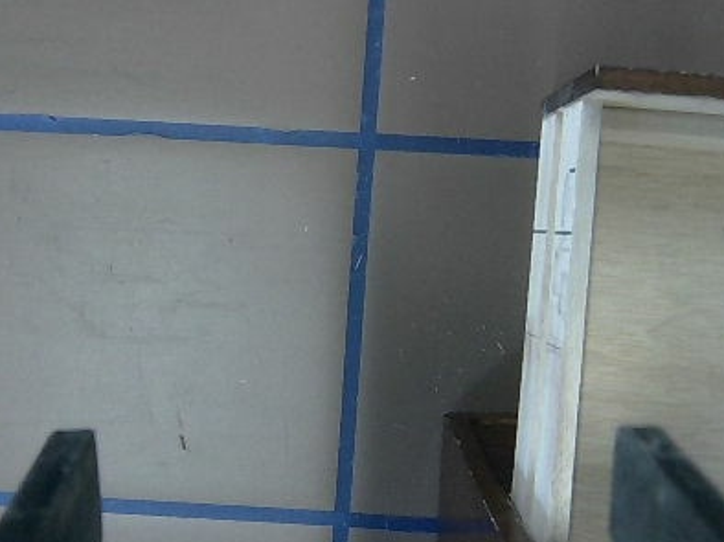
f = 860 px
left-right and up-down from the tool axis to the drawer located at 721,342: 182 mm right; 62 mm down
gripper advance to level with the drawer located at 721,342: 235 mm
